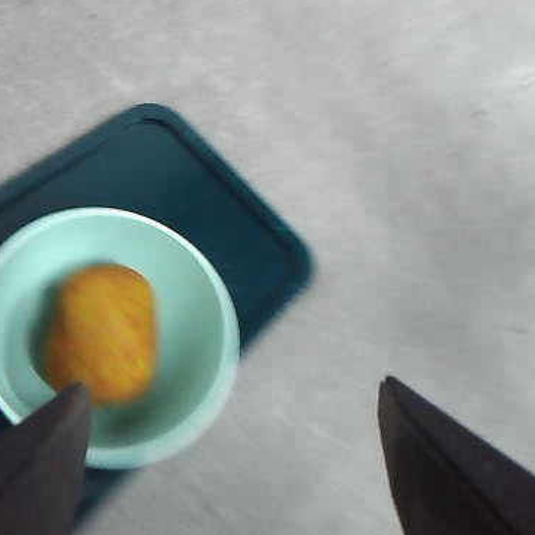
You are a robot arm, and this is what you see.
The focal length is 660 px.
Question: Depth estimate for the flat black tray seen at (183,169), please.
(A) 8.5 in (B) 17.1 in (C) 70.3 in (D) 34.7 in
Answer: (B)

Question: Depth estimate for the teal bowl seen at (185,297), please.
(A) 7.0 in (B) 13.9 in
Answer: (B)

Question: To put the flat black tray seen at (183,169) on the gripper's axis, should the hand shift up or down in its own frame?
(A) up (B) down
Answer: (B)

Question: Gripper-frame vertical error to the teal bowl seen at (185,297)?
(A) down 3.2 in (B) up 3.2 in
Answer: (A)

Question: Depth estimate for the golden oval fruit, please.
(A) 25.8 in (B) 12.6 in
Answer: (B)

